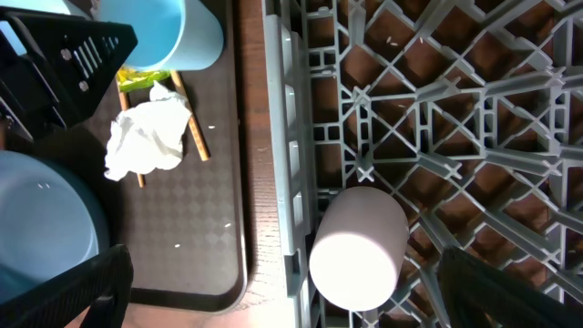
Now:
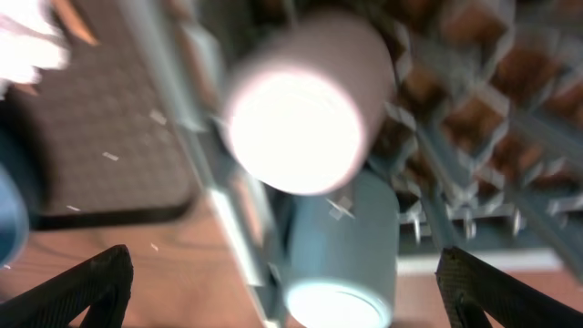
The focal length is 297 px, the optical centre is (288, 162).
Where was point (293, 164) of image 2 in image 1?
[348, 287]
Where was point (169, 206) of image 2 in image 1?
[211, 295]
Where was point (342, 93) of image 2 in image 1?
[385, 252]
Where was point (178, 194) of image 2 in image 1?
[222, 286]
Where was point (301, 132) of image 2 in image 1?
[357, 269]
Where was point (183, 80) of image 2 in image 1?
[289, 224]
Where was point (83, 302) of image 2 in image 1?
on the gripper
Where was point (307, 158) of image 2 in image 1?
[358, 285]
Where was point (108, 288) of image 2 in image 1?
on the gripper
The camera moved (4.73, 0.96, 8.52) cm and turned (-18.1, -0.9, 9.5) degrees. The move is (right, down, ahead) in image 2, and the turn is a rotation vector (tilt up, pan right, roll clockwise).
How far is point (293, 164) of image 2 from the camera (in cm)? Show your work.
Match in image 1: (348, 287)
Lens distortion: small
Corrected for the turn = (348, 287) rotated by (18.1, 0.9, -9.5) degrees = (360, 176)
Disparity in x = 360 - 293 = 67 px
Pixels from centre = 360 - 288 = 72 px
Depth = (focal length * move right - pixels from centre * move ahead) / disparity = (297 * 4.73 - 72 * 8.52) / 67 = (1404.81 - 613.44) / 67 = 791.37 / 67 = 11.8 cm
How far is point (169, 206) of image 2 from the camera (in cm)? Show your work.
Match in image 1: (211, 295)
Lens distortion: small
Corrected for the turn = (211, 295) rotated by (18.1, 0.9, -9.5) degrees = (236, 203)
Disparity in x = 236 - 169 = 67 px
Pixels from centre = 236 - 288 = -52 px
Depth = (focal length * move right - pixels from centre * move ahead) / disparity = (297 * 4.73 - (-52) * 8.52) / 67 = (1404.81 - (-443.04)) / 67 = 1847.85 / 67 = 27.6 cm
